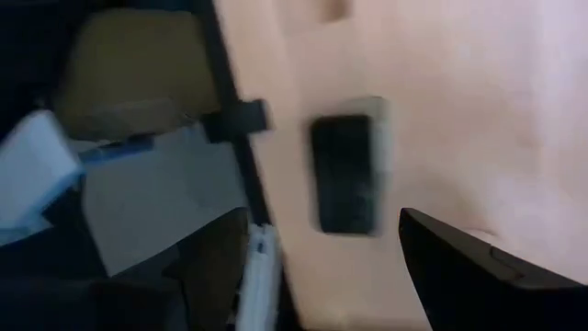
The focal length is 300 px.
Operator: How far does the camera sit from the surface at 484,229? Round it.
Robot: 20 cm.
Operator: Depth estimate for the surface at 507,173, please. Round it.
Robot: 18 cm.
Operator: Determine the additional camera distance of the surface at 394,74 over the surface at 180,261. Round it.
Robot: 12 cm.
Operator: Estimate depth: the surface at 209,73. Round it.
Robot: 23 cm.
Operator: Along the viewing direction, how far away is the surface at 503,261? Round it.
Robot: 7 cm.
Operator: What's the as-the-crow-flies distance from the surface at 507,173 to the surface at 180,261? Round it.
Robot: 19 cm.
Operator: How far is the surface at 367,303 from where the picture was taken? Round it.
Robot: 25 cm.
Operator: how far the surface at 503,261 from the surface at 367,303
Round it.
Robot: 20 cm.
